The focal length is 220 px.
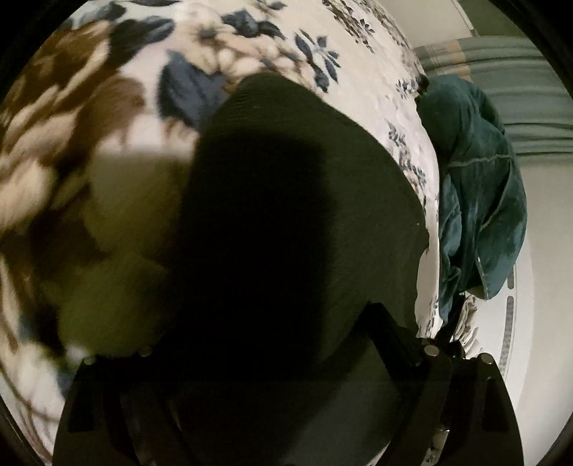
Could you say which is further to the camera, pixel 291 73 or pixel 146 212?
pixel 291 73

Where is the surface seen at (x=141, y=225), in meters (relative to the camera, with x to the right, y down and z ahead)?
(-0.056, -0.006, 0.069)

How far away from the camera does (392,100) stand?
28.1 centimetres

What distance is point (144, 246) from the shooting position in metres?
0.070

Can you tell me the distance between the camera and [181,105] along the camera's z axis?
0.247 ft

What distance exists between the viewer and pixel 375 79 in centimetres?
24.0

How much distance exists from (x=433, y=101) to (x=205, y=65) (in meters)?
0.580

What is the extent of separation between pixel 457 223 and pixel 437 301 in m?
0.209

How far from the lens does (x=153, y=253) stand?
0.237ft

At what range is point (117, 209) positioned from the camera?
6.2 centimetres

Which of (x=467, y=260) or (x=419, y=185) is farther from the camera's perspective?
(x=467, y=260)

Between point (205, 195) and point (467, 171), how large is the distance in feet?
2.109

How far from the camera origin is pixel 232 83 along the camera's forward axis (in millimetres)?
92

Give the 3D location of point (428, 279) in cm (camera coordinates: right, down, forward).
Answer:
(28.4, 7.6, 37.8)

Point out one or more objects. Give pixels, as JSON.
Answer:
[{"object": "floral bedspread", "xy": [107, 108]}, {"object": "pale floor", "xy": [548, 287]}, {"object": "dark garment", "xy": [287, 201]}, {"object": "teal garment", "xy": [476, 201]}]

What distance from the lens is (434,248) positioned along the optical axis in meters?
0.406

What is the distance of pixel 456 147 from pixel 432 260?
0.318 metres

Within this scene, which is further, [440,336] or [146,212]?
[440,336]
